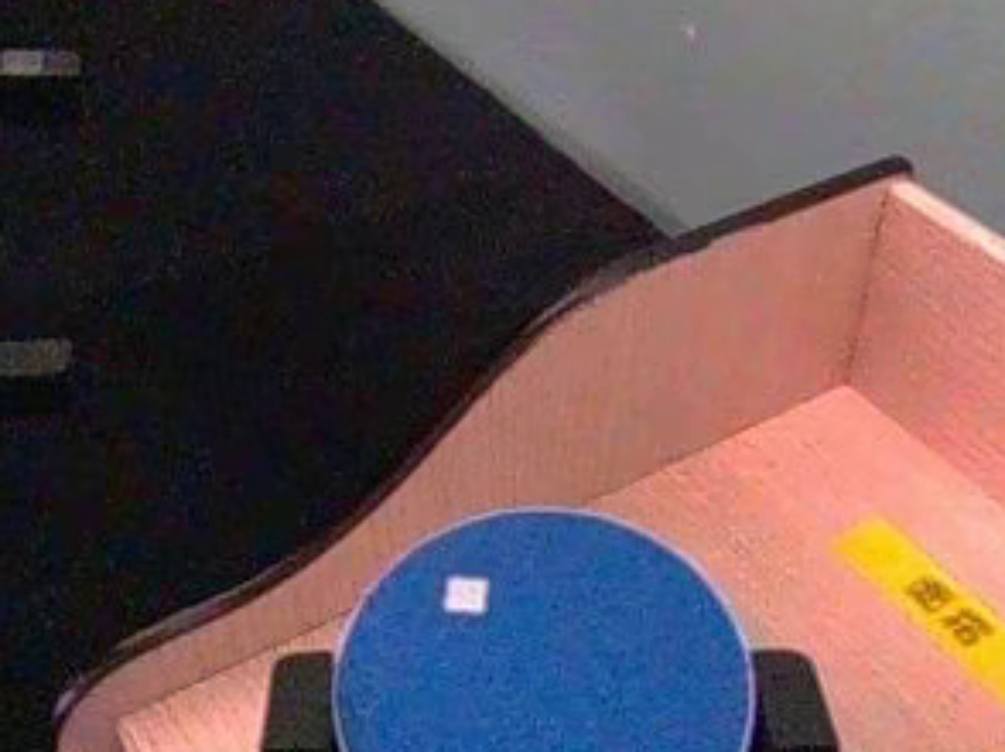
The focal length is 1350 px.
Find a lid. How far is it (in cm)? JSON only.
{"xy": [545, 699], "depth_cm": 14.8}
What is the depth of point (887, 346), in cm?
28.9
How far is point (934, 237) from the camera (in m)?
0.266
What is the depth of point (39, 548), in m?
0.378
